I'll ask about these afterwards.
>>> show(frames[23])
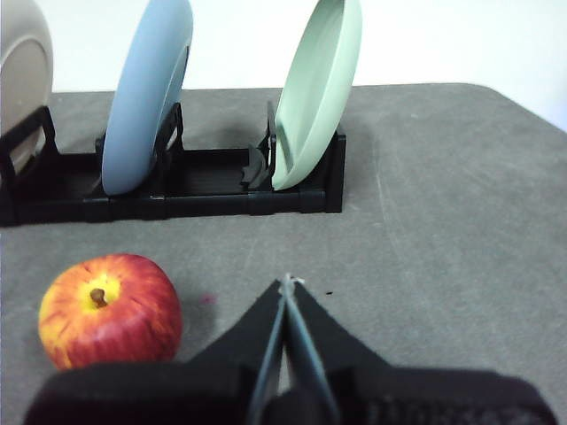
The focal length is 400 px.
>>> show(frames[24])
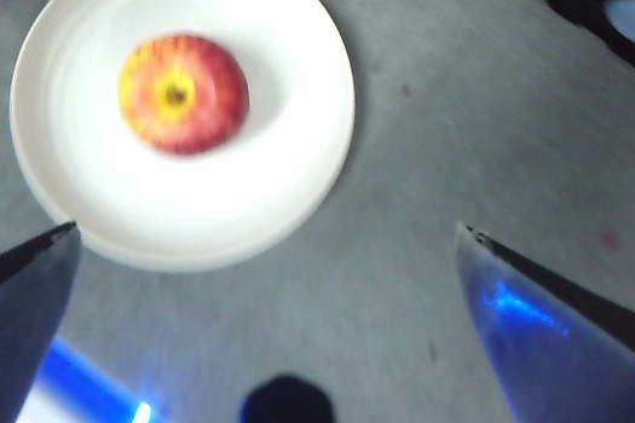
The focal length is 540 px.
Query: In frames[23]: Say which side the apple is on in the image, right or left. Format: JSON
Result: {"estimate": "left"}
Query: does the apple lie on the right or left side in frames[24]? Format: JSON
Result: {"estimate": "left"}
